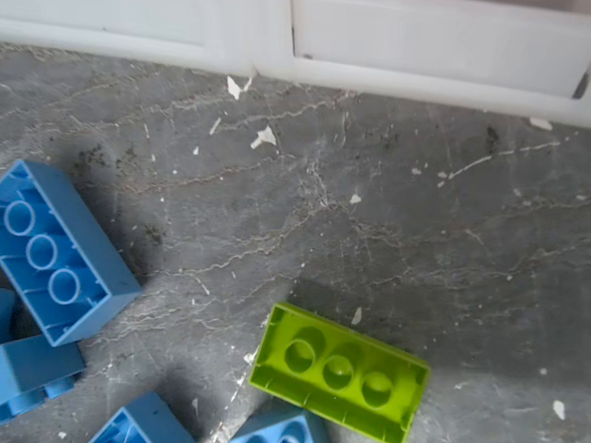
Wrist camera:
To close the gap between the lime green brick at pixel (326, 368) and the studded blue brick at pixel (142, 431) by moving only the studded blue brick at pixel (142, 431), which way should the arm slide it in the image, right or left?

Right

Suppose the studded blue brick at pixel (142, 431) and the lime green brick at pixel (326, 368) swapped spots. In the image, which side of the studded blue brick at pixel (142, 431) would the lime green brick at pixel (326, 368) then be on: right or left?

Left

